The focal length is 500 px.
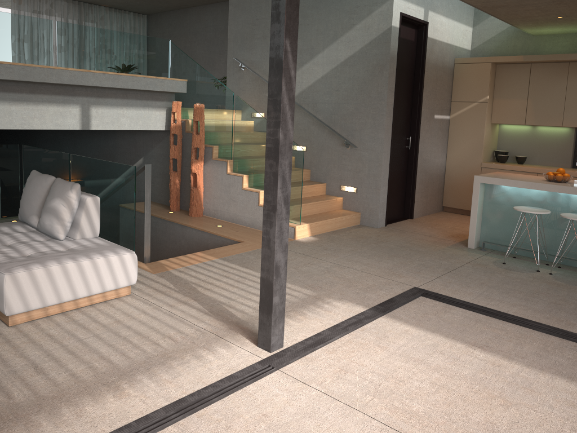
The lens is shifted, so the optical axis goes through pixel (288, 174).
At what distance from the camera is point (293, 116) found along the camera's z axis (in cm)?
312

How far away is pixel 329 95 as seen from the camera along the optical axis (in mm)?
7420

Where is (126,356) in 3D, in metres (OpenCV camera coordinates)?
(-1.01, 1.13, 3.10)

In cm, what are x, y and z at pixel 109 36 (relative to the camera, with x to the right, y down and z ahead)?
(-239, -184, 665)

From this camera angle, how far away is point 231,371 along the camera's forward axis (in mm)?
2969

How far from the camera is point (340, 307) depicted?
404cm

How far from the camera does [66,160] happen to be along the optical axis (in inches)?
223

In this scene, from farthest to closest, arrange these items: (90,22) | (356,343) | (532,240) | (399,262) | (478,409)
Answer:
(90,22) → (532,240) → (399,262) → (356,343) → (478,409)

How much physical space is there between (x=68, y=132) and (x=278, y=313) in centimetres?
834

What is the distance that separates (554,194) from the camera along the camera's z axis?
18.4 feet

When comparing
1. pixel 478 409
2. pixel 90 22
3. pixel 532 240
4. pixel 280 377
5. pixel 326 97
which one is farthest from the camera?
pixel 90 22

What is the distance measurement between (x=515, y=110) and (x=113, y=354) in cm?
697

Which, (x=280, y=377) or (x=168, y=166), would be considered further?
(x=168, y=166)

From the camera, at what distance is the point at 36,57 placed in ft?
19.7

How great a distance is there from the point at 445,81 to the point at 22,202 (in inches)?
248

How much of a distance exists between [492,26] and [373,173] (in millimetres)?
3607

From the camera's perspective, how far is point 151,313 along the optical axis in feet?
12.3

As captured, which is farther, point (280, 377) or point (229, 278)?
point (229, 278)

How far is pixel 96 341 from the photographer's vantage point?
3.26 meters

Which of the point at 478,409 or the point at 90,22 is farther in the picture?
the point at 90,22

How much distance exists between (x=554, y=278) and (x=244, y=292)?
3188 mm

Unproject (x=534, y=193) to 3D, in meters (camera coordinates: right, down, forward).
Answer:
(2.84, 0.22, 5.75)

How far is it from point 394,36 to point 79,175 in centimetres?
435
